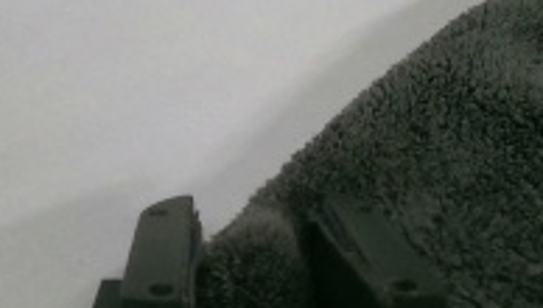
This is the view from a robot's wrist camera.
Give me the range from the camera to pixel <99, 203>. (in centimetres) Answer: around 11.5 centimetres
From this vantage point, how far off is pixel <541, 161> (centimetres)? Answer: around 11.0 centimetres
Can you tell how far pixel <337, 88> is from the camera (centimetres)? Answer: around 14.8 centimetres
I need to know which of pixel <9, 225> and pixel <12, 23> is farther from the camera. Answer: pixel <12, 23>
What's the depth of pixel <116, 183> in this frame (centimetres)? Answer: around 11.9 centimetres
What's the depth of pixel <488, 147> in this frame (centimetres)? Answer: around 10.9 centimetres
